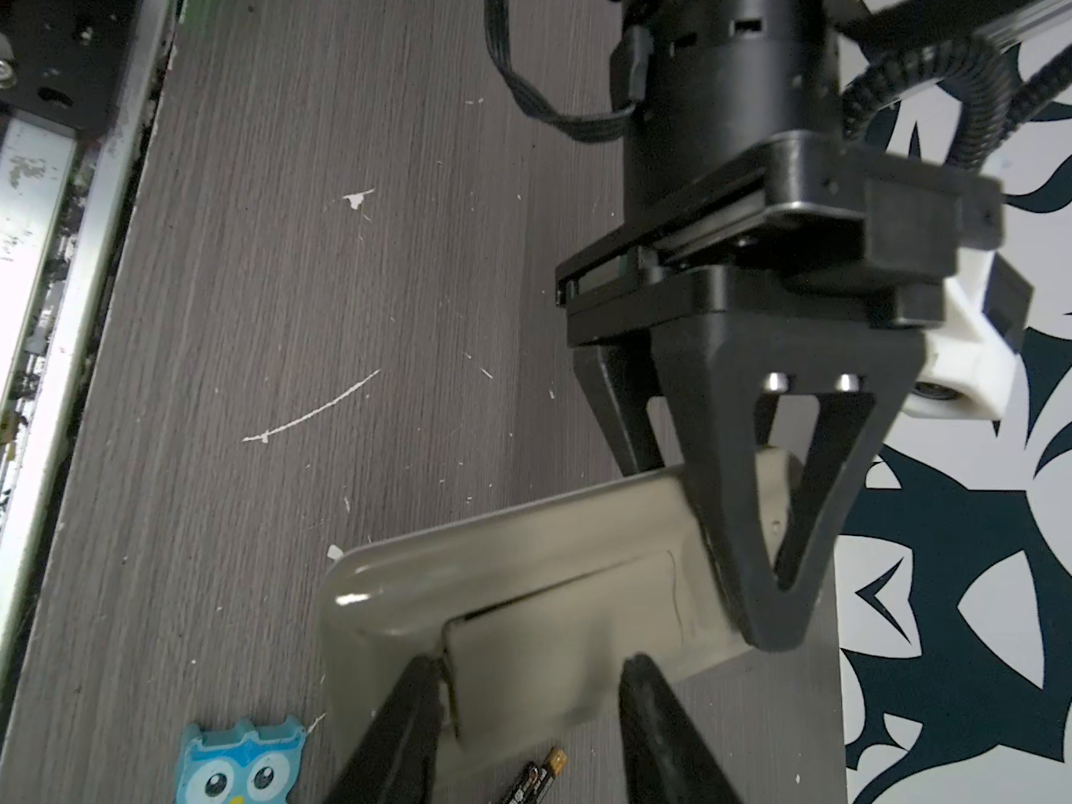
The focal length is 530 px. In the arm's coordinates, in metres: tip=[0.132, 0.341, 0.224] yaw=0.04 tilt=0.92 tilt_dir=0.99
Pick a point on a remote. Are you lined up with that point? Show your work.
Remote: pixel (550, 547)
Going straight down, the gripper lands at: (485, 664)
Error right in the picture: about 0.013 m
Error up in the picture: about 0.021 m
Picture right, in the arm's axes = (cos(yaw), sin(yaw)) = (cos(0.04), sin(0.04)) = (0.999, 0.040)
Picture up, in the arm's axes = (-sin(yaw), cos(yaw)) = (-0.040, 0.999)
Move = error right * picture right + error up * picture up = 0.013 * (0.999, 0.040) + 0.021 * (-0.040, 0.999) = (0.012, 0.021) m
Goal = tip + move = (0.132, 0.341) + (0.012, 0.021) = (0.144, 0.362) m
Length of the move = sqrt(0.012^2 + 0.021^2) = 0.024 m
Lined up (within 0.02 m)? 0.024 >= 0.02, so no
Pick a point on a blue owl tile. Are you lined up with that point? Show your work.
Blue owl tile: pixel (236, 784)
Going straight down, the gripper lands at: (485, 664)
Error right in the picture: about -0.007 m
Error up in the picture: about -0.077 m
Picture right, in the arm's axes = (cos(yaw), sin(yaw)) = (cos(0.04), sin(0.04)) = (0.999, 0.040)
Picture up, in the arm's axes = (-sin(yaw), cos(yaw)) = (-0.040, 0.999)
Move = error right * picture right + error up * picture up = -0.007 * (0.999, 0.040) + (-0.077) * (-0.040, 0.999) = (-0.004, -0.077) m
Goal = tip + move = (0.132, 0.341) + (-0.004, -0.077) = (0.128, 0.264) m
Length of the move = sqrt((-0.004)^2 + (-0.077)^2) = 0.077 m
Lined up (within 0.02 m)? 0.077 >= 0.02, so no
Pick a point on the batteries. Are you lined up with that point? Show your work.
Batteries: pixel (526, 792)
Going straight down, the gripper lands at: (485, 664)
Error right in the picture: about 0.157 m
Error up in the picture: about -0.126 m
Picture right, in the arm's axes = (cos(yaw), sin(yaw)) = (cos(0.04), sin(0.04)) = (0.999, 0.040)
Picture up, in the arm's axes = (-sin(yaw), cos(yaw)) = (-0.040, 0.999)
Move = error right * picture right + error up * picture up = 0.157 * (0.999, 0.040) + (-0.126) * (-0.040, 0.999) = (0.162, -0.120) m
Goal = tip + move = (0.132, 0.341) + (0.162, -0.120) = (0.294, 0.221) m
Length of the move = sqrt(0.162^2 + (-0.120)^2) = 0.202 m
Lined up (within 0.02 m)? 0.202 >= 0.02, so no
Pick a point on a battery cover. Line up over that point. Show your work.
Battery cover: pixel (574, 603)
Going straight down, the gripper lands at: (485, 664)
Error right in the picture: about 0.018 m
Error up in the picture: about 0.009 m
Picture right, in the arm's axes = (cos(yaw), sin(yaw)) = (cos(0.04), sin(0.04)) = (0.999, 0.040)
Picture up, in the arm's axes = (-sin(yaw), cos(yaw)) = (-0.040, 0.999)
Move = error right * picture right + error up * picture up = 0.018 * (0.999, 0.040) + 0.009 * (-0.040, 0.999) = (0.018, 0.010) m
Goal = tip + move = (0.132, 0.341) + (0.018, 0.010) = (0.150, 0.351) m
Length of the move = sqrt(0.018^2 + 0.010^2) = 0.021 m
Lined up already (within 0.02 m)? 0.021 >= 0.02, so no
